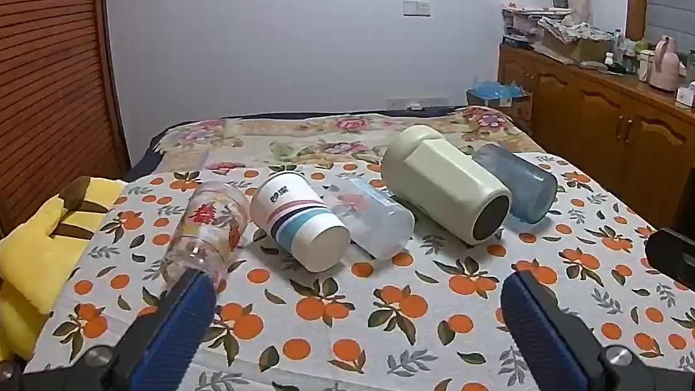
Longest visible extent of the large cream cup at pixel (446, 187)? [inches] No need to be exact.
Physically, the large cream cup at pixel (446, 187) is about 6 in in length.

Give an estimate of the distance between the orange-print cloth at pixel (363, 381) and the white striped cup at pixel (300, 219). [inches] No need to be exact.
The actual distance between the orange-print cloth at pixel (363, 381) and the white striped cup at pixel (300, 219) is close to 6 in.

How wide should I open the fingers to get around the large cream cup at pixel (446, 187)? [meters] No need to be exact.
The true width of the large cream cup at pixel (446, 187) is 0.08 m.

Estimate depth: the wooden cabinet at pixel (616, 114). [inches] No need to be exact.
The camera is separated from the wooden cabinet at pixel (616, 114) by 57 in.

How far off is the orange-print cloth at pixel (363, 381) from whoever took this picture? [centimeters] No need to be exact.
The distance from the camera to the orange-print cloth at pixel (363, 381) is 24 cm.

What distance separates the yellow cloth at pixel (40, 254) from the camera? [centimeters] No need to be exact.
From the lens, the yellow cloth at pixel (40, 254) is about 42 cm away.

